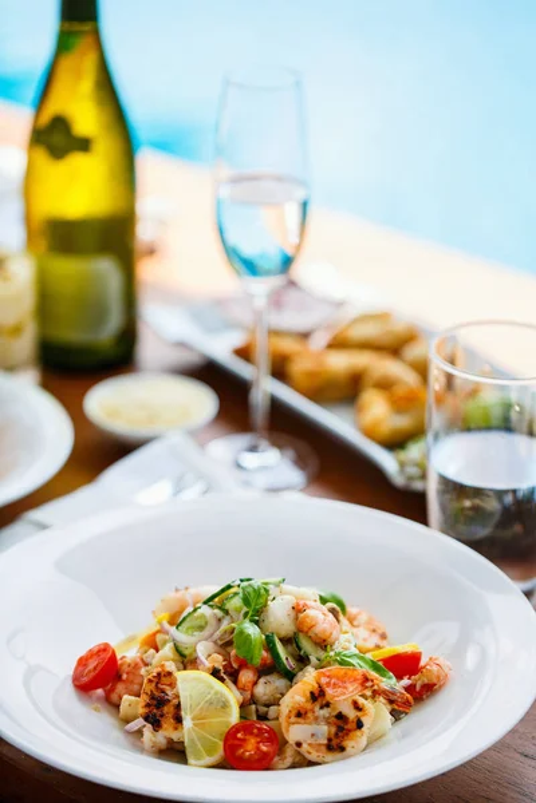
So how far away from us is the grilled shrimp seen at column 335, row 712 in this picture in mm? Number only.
715
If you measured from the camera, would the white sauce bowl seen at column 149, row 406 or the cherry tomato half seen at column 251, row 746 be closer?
cherry tomato half
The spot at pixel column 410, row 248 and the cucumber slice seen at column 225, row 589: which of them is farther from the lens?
spot at pixel column 410, row 248
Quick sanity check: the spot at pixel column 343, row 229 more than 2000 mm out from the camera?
no
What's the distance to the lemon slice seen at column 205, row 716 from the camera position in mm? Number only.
727
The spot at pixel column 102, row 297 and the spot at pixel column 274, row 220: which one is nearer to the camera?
spot at pixel column 274, row 220
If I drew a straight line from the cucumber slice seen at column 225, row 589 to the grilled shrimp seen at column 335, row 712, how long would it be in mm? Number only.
95
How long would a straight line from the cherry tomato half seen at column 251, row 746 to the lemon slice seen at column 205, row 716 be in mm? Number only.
25
